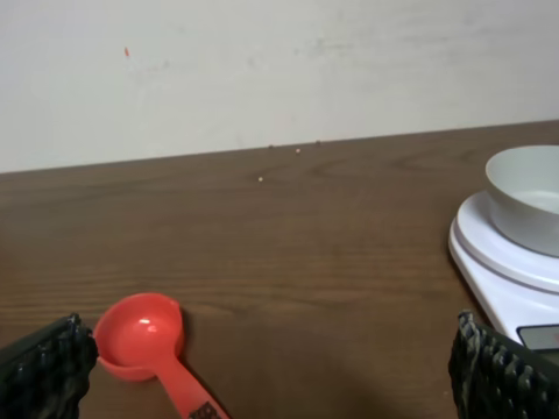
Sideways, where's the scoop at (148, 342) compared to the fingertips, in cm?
left by 9.8

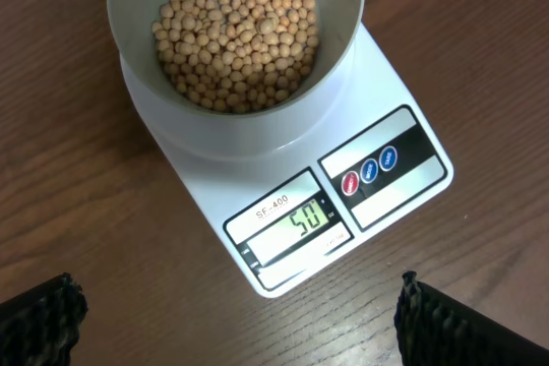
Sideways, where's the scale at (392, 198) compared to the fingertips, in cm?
right by 9.8

